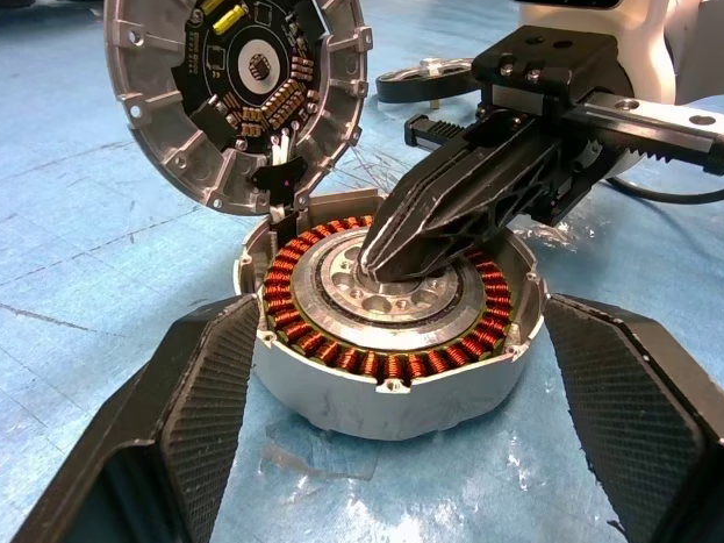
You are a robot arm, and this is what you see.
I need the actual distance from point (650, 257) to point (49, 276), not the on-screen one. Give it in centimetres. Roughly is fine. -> ~25 cm
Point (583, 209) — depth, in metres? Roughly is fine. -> ~0.23 m
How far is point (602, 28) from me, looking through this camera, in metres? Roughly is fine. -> ~0.14 m
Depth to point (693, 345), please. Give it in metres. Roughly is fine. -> ~0.16 m
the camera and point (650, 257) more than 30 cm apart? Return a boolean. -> false
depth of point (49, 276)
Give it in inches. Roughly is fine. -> ~7 in
